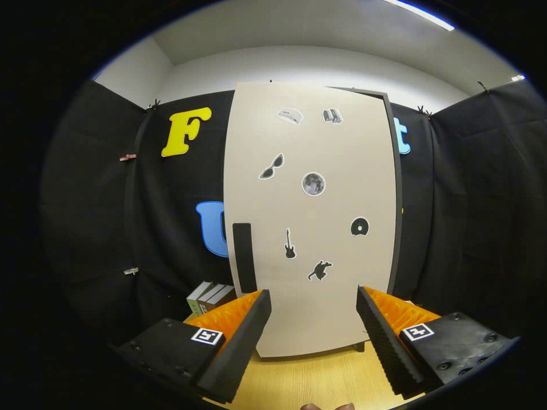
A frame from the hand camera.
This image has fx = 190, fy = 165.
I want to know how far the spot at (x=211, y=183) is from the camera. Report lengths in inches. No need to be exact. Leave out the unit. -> 33
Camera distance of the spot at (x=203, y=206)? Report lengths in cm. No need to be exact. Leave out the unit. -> 81
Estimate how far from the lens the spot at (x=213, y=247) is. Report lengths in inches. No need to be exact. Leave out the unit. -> 32
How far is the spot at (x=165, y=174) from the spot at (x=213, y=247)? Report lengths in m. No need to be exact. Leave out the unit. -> 0.50
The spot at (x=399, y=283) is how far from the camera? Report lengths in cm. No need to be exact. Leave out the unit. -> 95
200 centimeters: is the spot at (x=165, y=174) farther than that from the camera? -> No.
